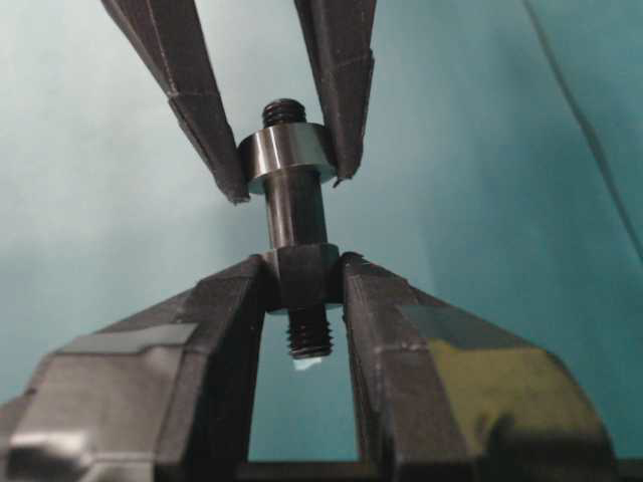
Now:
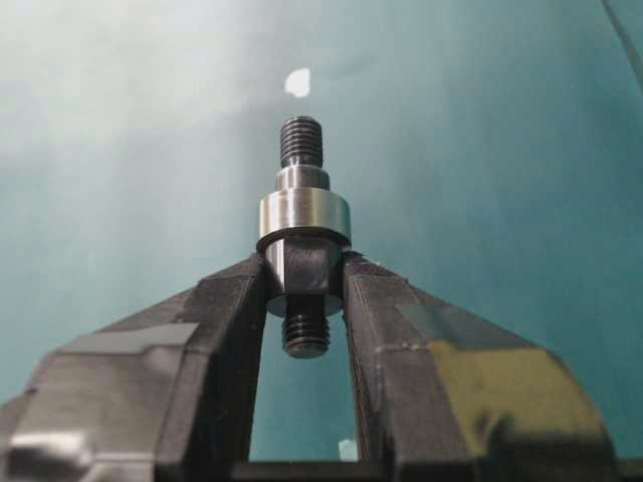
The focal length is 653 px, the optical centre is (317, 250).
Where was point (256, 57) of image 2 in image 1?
hidden
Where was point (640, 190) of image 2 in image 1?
[598, 273]
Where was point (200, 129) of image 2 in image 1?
[175, 224]
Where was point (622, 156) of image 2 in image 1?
[579, 240]
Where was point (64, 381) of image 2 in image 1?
on the gripper
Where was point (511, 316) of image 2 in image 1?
hidden
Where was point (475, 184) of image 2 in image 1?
[440, 272]
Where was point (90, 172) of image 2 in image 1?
[70, 271]
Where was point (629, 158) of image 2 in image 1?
[586, 241]
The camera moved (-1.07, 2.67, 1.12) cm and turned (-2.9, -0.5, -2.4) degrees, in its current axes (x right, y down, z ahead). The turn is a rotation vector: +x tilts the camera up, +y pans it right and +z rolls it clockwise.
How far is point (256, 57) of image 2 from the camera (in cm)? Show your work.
In image 1: hidden, so can't triangulate
Depth: about 33.3 cm
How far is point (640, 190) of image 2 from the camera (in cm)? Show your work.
In image 1: (598, 273)
Lens distortion: small
With the camera's turn undone = (598, 273) rotated by (2.9, 0.5, 2.4) degrees = (604, 252)
Shift in y = 252 - 190 = 62 px
Pixels from centre = 252 - 250 = 2 px
Depth = (focal length * move down - pixels from centre * move ahead) / shift = (653 * 2.67 - 2 * 1.12) / 62 = (1743.51 - 2.24) / 62 = 1741.27 / 62 = 28.1 cm
